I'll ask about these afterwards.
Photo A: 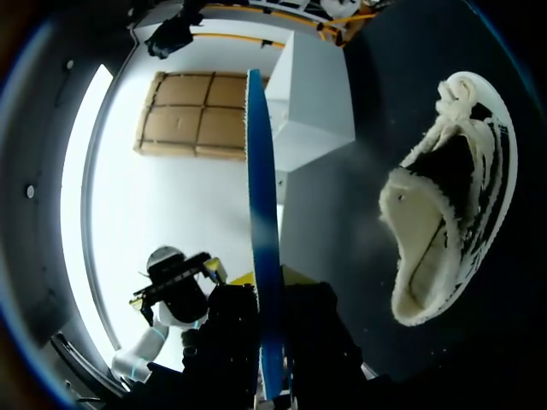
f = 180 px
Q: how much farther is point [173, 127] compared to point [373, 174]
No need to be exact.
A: about 37 inches
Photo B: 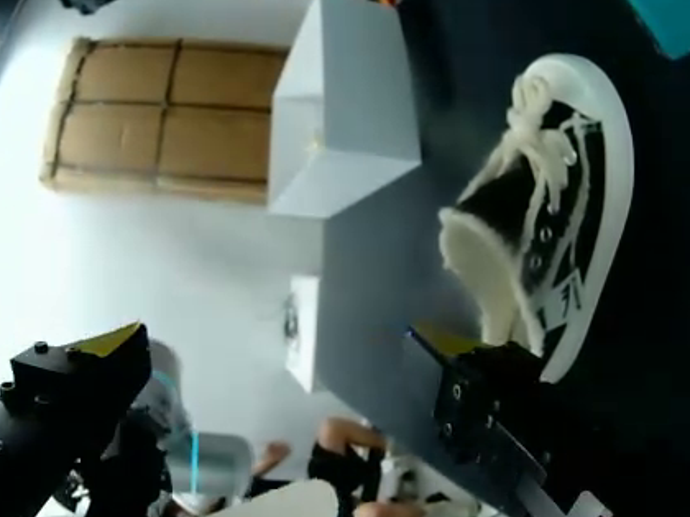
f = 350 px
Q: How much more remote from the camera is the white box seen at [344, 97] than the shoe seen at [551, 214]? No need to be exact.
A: about 9 inches
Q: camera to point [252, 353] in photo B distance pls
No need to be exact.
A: about 60 inches
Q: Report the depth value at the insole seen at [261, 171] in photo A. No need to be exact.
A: about 3 inches
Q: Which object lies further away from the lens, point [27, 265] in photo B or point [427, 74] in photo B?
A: point [27, 265] in photo B
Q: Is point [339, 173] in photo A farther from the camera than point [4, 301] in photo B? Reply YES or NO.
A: NO
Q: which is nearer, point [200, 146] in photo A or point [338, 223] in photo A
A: point [338, 223] in photo A
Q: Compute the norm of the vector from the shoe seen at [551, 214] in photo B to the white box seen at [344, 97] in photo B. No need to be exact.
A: about 12 inches
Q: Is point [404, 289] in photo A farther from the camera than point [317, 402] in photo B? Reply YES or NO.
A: NO
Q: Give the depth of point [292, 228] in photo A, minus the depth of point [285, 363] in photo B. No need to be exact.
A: -39 inches
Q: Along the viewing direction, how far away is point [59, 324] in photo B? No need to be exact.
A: about 47 inches
